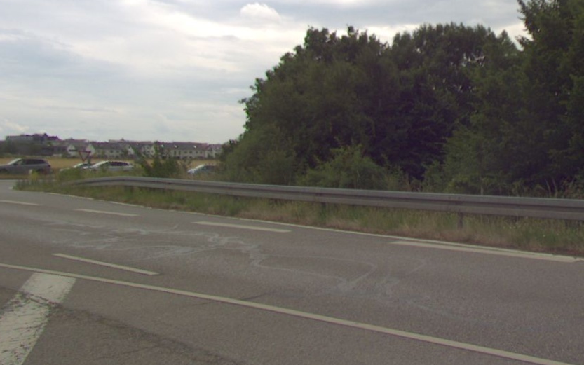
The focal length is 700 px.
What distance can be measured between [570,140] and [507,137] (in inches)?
84.3

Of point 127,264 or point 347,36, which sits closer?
point 127,264

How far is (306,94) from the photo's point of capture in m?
26.8

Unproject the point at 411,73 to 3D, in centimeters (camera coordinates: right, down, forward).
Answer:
(555, -494, 3203)

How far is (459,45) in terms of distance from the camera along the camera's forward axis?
37.0 m

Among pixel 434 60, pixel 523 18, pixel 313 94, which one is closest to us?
pixel 523 18

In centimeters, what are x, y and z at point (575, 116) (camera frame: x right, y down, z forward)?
(685, -153, 1606)

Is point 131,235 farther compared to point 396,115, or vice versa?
point 396,115

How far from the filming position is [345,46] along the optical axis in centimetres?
4140

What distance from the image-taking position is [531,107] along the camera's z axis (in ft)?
59.2

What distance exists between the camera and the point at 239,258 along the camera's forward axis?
10.3 meters

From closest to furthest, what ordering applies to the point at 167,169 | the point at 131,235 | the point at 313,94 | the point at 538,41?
the point at 131,235, the point at 538,41, the point at 313,94, the point at 167,169

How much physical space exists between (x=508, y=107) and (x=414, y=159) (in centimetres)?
1247

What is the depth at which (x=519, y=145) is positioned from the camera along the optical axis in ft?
63.9

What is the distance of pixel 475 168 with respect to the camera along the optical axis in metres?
19.0

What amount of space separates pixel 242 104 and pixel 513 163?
2301cm

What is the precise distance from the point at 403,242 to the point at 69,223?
8.52 m

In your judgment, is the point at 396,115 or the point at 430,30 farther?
the point at 430,30

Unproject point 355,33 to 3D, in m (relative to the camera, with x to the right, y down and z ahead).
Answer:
(3.96, -8.92, 42.71)

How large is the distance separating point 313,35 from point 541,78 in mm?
26921

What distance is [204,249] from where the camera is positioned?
448 inches

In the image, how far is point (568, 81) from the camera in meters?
16.9

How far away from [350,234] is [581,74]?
26.0 ft
